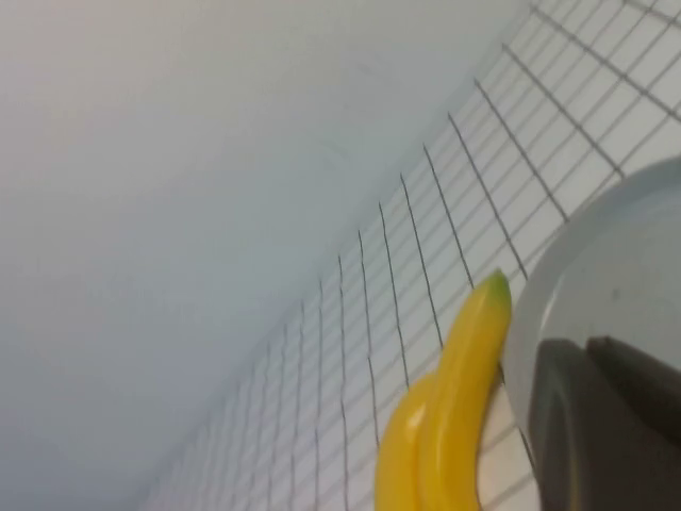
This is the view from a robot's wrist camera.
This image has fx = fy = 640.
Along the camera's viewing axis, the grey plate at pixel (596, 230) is 41 cm out.
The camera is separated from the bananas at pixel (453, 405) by 40 cm.
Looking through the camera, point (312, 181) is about 78 cm away.
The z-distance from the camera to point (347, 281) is 77 cm.
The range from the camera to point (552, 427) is 9 cm.
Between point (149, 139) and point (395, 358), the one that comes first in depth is point (395, 358).
